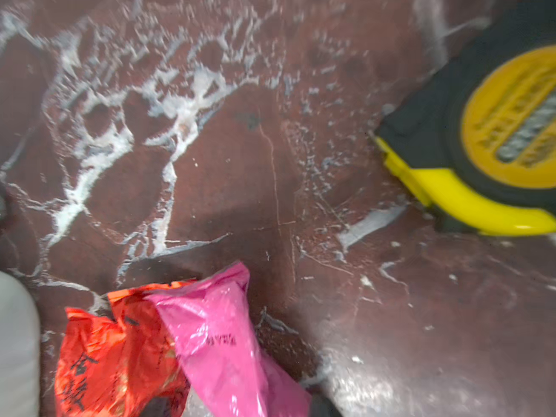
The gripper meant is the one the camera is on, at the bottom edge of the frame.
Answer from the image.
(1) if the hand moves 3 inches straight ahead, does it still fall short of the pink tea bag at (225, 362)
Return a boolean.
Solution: False
